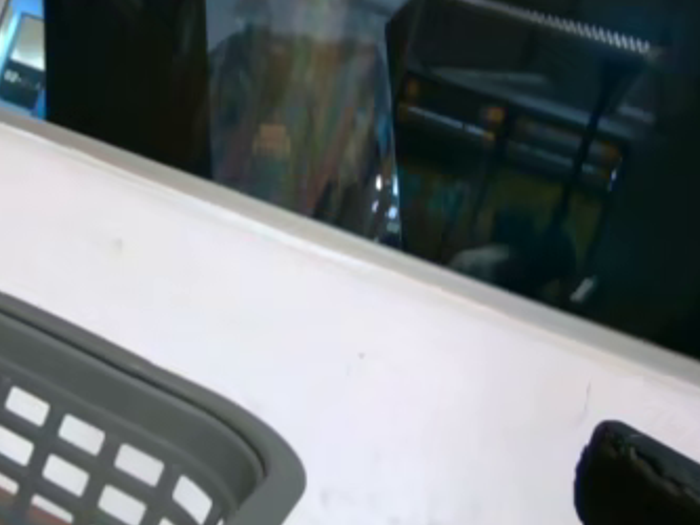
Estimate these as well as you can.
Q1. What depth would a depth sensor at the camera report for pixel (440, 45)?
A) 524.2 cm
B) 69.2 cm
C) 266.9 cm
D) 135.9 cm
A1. B

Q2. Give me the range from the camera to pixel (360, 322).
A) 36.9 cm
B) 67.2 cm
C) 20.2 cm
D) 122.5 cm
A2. B

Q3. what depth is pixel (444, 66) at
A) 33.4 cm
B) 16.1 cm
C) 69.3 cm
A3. C

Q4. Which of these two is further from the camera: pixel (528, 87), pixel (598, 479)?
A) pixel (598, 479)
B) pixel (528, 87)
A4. B

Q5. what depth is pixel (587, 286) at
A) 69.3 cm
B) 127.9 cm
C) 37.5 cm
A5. A

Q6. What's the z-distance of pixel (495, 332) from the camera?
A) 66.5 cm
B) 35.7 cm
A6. A

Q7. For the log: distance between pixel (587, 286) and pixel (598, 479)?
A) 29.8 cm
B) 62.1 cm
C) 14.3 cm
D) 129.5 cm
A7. B

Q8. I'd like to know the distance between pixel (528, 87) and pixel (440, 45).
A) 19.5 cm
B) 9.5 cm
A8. B

